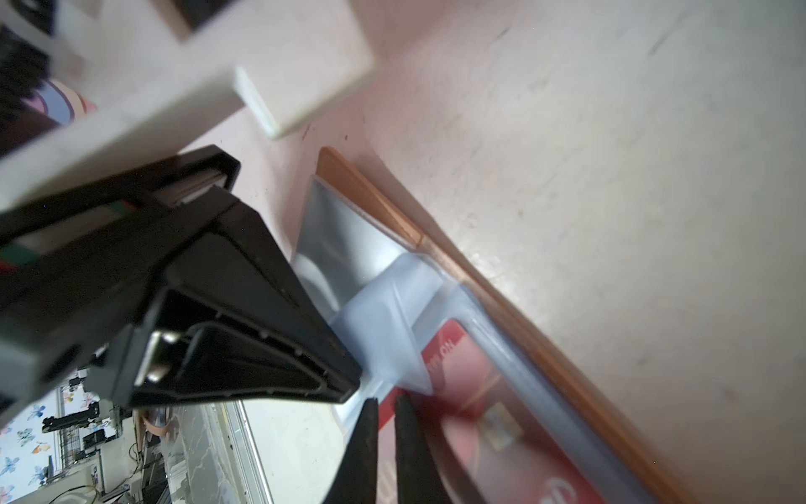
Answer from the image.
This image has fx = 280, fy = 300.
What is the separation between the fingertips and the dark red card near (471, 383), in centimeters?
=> 3.2
